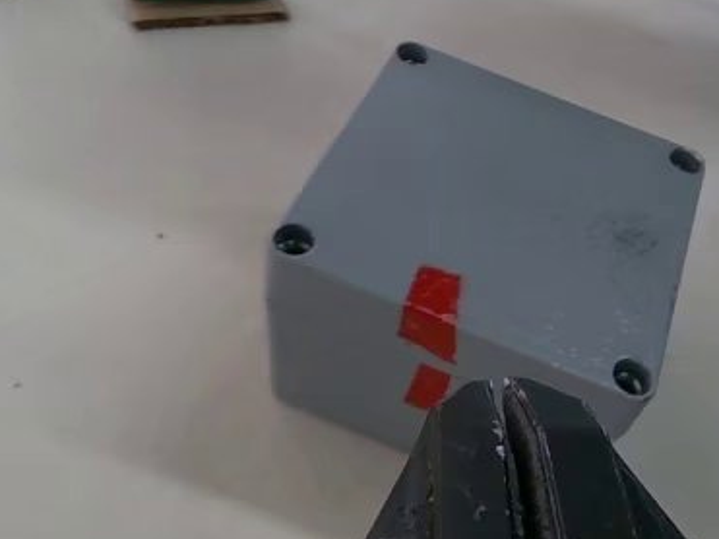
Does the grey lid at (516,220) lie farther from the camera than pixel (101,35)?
no
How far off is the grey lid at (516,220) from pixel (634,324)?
31 mm
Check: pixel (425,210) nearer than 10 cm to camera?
no
